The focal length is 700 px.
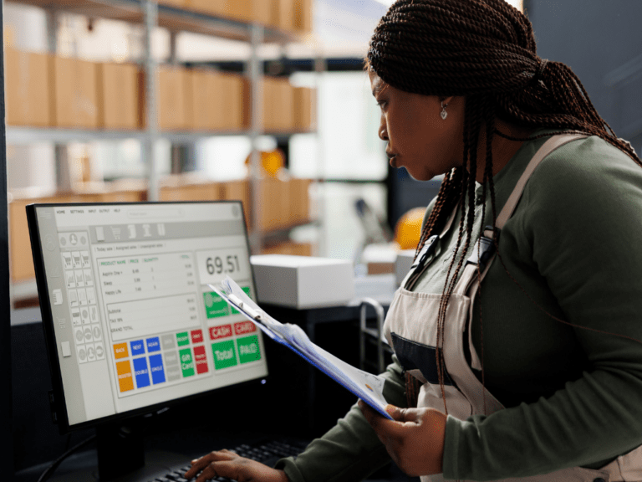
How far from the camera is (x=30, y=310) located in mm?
1359

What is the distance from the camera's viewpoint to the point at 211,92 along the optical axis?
4034 millimetres

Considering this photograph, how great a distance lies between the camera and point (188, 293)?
121cm

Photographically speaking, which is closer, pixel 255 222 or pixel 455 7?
pixel 455 7

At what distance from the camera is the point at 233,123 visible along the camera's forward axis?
170 inches

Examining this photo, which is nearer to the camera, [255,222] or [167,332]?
[167,332]

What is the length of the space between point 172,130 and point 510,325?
319 cm

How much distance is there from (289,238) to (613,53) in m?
2.61

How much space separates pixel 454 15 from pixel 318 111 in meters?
4.48

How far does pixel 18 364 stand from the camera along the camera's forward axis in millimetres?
1225

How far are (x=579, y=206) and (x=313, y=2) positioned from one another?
4.56m

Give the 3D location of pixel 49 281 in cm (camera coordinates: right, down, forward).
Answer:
(-40, 6, 103)

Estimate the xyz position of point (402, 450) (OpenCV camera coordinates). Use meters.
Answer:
(0.09, 0.24, 0.81)

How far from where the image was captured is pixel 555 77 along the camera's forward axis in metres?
0.94

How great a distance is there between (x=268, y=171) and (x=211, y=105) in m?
0.95

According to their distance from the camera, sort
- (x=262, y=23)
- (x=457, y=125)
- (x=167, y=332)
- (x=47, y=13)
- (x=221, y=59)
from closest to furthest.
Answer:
(x=457, y=125) < (x=167, y=332) < (x=47, y=13) < (x=262, y=23) < (x=221, y=59)

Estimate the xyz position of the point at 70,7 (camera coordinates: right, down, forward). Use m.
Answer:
(-1.22, -1.13, 3.40)

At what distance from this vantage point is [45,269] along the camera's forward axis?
102 cm

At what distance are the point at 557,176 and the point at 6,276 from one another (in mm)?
782

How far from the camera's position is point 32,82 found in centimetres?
287

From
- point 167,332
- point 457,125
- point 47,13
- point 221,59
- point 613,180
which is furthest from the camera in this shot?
point 221,59

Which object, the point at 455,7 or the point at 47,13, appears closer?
the point at 455,7

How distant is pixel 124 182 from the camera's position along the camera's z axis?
14.6 feet
